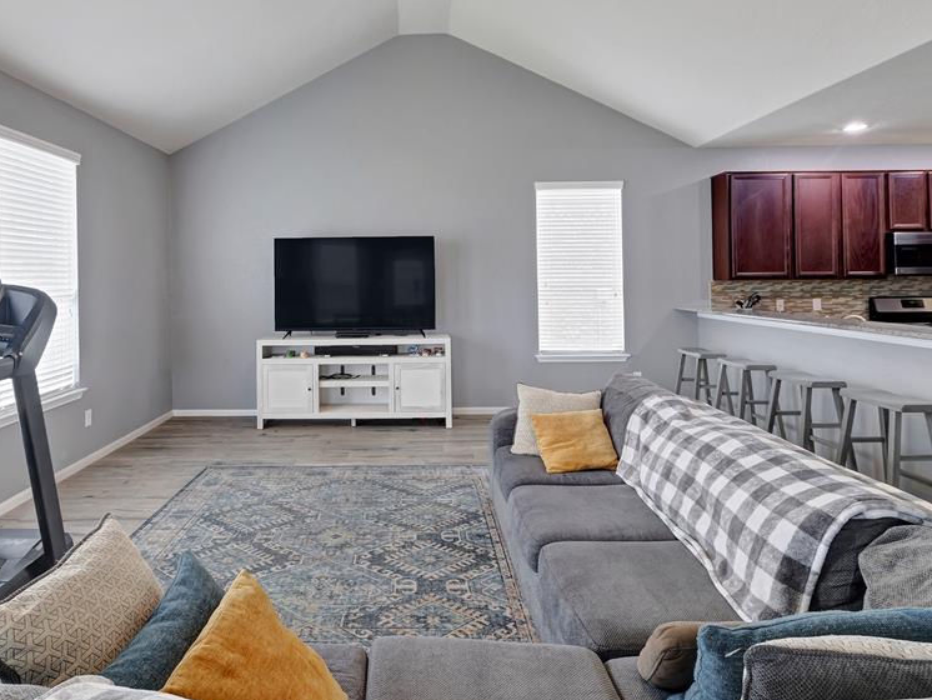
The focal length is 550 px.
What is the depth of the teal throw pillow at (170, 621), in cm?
108.7
